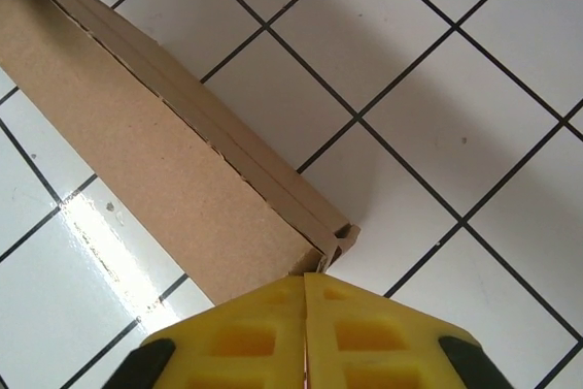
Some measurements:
Current distance from fingertips to the cardboard at 216,197? (in centimetres) Just the number.
Answer:
4.8
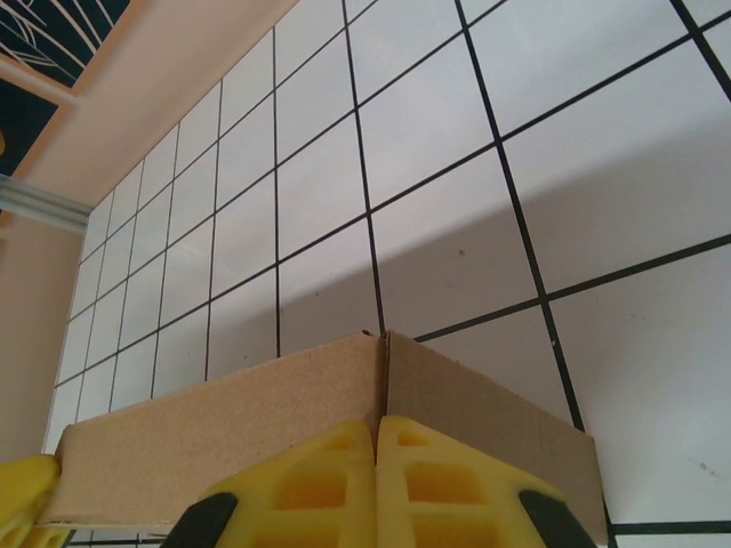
Current distance from fingertips to the cardboard at 138,462? (in centimetres) Just the number.
Answer:
10.5
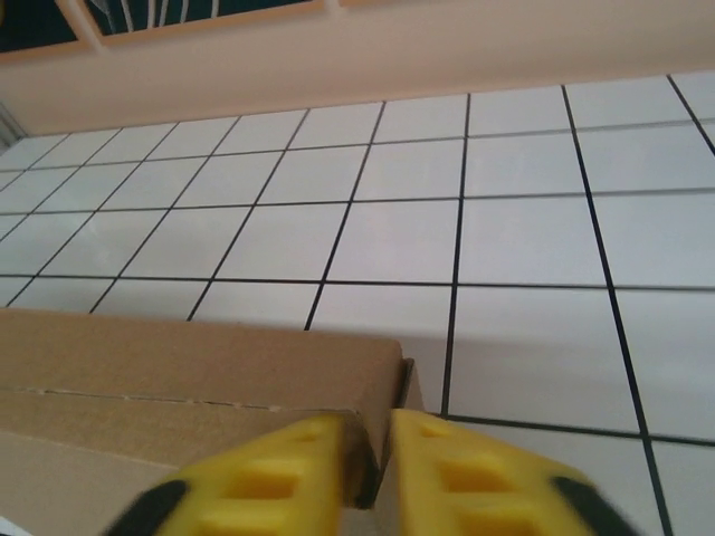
Current distance from fingertips to the box at 113,402? (in centimetres) Just the number.
Answer:
6.9
